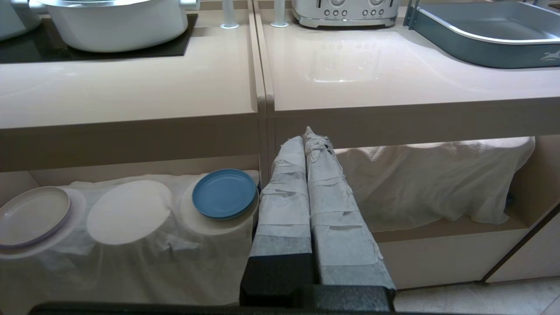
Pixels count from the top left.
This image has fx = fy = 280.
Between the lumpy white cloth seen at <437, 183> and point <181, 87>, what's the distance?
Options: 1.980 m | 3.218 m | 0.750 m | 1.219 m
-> 0.750 m
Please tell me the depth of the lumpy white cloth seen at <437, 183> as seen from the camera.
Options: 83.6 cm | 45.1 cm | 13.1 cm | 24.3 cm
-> 83.6 cm
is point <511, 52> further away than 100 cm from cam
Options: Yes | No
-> No
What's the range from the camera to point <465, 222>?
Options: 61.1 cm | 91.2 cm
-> 91.2 cm
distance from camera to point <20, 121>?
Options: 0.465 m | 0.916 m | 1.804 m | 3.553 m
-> 0.465 m
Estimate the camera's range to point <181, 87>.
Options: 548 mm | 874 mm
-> 548 mm
